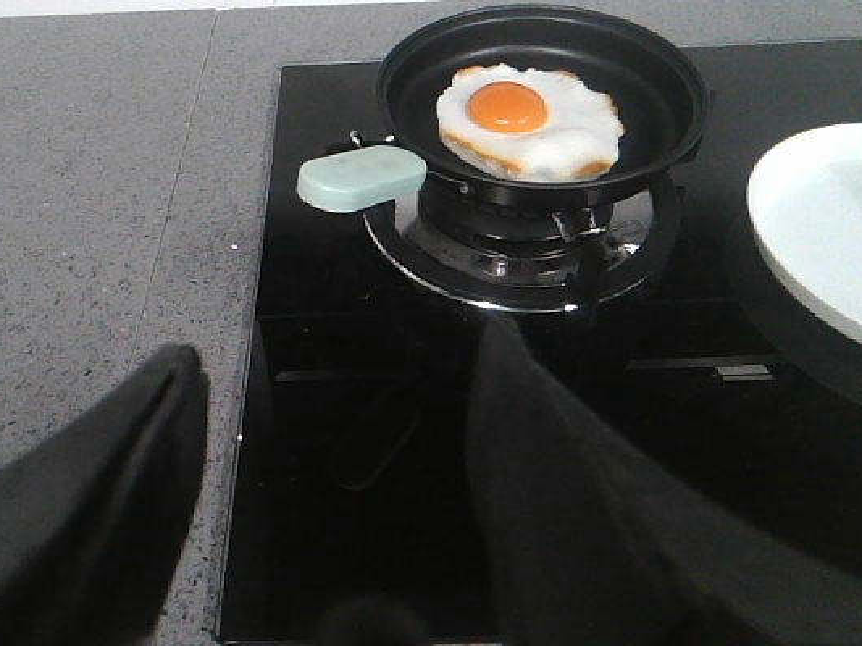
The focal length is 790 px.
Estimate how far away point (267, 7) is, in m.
0.66
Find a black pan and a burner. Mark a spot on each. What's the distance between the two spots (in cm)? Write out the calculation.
Black pan: at (622, 60), depth ≈ 43.6 cm
Burner: at (622, 243), depth ≈ 42.0 cm
Difference across the image ≈ 10.0 cm
Depth difference = 43.6 − 42.0 = 1.6 cm
Straight-line distance = √(difference across the image² + depth difference²) = √(10.0² + 1.6²) = 10.1 cm
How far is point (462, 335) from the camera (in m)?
0.39
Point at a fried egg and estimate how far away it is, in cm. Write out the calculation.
Pixel: (533, 125)
Opposite edges: (438, 114), (621, 135)
Span in pixels = √((621 − 438)² + (135 − 114)²) = 184 px
True span ≈ 9.0 cm
Distance = focal length × true span ÷ span in pixels = 790 × 9.0 ÷ 184 = 38.6 cm
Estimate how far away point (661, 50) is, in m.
0.42
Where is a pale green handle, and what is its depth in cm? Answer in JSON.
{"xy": [349, 181], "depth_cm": 30.9}
